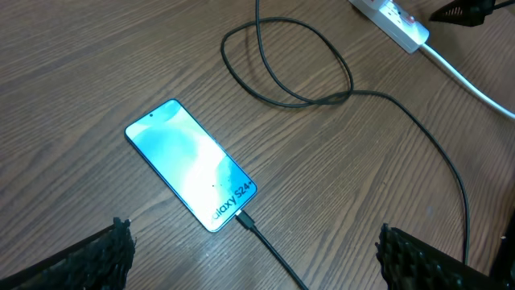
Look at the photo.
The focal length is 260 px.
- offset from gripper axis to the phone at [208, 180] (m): left by 0.06, then down by 0.10
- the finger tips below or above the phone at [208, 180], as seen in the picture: below
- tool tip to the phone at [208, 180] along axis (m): 0.18
